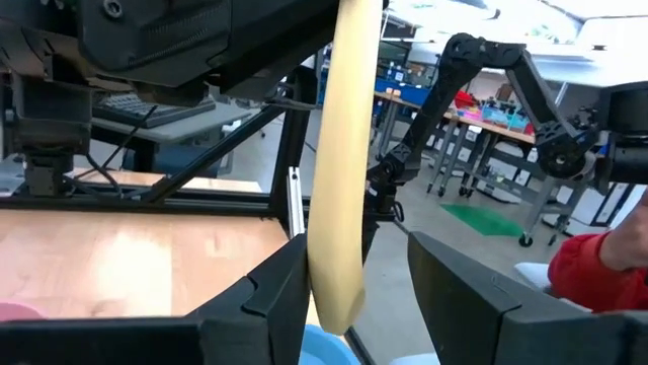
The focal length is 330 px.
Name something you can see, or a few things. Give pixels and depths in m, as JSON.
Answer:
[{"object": "cream utensil", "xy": [339, 183], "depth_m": 0.088}]

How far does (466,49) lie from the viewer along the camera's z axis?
1.857 ft

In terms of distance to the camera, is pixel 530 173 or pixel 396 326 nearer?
pixel 396 326

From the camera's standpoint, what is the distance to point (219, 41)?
0.091 meters

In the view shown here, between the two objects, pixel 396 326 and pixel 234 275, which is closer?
pixel 234 275

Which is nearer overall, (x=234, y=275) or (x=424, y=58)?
(x=234, y=275)

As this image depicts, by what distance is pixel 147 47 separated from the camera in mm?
90

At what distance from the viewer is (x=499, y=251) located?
2.973 meters

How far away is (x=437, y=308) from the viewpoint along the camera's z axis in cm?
8.5

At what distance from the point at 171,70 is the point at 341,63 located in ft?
0.176

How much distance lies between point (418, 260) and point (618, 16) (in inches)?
242.40

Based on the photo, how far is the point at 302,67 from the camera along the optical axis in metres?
0.537

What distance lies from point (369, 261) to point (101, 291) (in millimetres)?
2027

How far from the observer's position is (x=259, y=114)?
562 mm

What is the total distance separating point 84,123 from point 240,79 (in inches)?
18.76

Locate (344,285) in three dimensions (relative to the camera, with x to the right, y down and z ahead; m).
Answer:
(0.005, 0.027, 0.089)

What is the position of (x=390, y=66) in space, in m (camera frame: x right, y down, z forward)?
(1.040, -1.965, 5.364)

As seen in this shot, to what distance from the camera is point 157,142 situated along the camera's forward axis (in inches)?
31.05
